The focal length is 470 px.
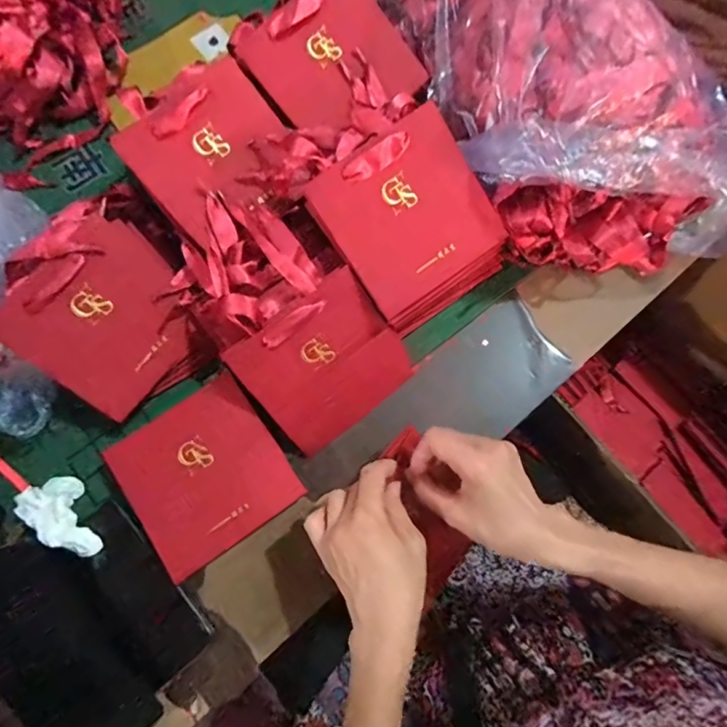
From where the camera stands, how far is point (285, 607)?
45.2 centimetres

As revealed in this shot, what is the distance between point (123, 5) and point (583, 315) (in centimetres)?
69.9

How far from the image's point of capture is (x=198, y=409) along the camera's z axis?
1.472 feet

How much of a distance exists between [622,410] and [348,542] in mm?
621

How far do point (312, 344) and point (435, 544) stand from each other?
8.84 inches

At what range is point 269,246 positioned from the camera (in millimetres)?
430

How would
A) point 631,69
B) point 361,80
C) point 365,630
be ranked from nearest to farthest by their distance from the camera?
1. point 365,630
2. point 631,69
3. point 361,80

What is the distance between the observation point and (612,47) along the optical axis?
1.346 feet

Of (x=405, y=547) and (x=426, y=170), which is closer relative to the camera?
(x=405, y=547)

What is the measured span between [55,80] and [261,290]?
381 millimetres

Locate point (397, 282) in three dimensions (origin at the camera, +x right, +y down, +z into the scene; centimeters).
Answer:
(3.2, -7.6, 43.9)

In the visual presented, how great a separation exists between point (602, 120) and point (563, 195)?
65 mm

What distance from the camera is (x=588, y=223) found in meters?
0.46

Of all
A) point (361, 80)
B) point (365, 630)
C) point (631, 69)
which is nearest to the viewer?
point (365, 630)

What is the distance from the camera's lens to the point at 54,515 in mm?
433

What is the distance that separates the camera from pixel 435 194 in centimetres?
42.9

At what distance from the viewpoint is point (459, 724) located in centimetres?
40.5

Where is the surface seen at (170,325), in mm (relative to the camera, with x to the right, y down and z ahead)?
(-195, -39, 477)

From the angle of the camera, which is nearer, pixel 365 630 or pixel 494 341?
pixel 365 630

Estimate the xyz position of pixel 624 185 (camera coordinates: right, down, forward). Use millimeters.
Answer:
(214, -146, 388)

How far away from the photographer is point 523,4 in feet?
1.41

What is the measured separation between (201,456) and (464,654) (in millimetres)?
312
